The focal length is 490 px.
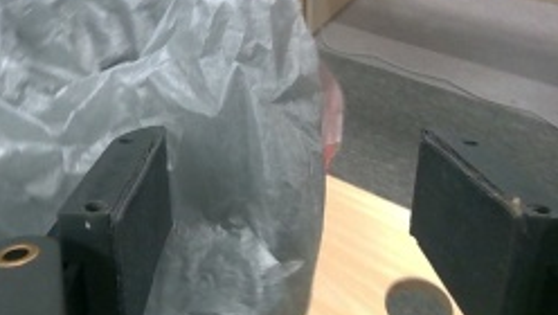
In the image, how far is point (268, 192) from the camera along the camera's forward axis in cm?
12.5

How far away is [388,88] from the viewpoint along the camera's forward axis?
1596 mm

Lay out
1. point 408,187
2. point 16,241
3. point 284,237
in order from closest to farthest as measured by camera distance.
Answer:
point 16,241 < point 284,237 < point 408,187

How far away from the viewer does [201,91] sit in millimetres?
128

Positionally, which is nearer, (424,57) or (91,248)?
(91,248)

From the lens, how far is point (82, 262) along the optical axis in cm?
7.0

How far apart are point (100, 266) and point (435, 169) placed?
0.062m

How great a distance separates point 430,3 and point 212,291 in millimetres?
2095

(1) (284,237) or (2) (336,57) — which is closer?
(1) (284,237)

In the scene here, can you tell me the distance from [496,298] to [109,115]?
0.102 meters

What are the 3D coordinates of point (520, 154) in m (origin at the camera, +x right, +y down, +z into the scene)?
(0.662, -0.011, 1.389)

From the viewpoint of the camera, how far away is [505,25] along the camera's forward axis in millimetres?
1876

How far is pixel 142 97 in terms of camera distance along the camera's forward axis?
13.0cm

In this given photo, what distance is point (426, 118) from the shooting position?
4.902 feet

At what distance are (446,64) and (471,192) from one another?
1727 millimetres

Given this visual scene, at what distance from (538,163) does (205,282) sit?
143.1cm

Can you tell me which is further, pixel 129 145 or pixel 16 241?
pixel 129 145

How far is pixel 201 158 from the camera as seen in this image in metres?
0.129

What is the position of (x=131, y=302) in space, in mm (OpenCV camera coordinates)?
(-23, 23, 77)

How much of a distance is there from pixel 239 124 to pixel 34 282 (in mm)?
73

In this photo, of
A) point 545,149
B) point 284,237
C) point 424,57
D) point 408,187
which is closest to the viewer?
point 284,237

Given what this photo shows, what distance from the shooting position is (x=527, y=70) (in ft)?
5.484

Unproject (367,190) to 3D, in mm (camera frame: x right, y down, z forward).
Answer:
(227, 83, 1290)
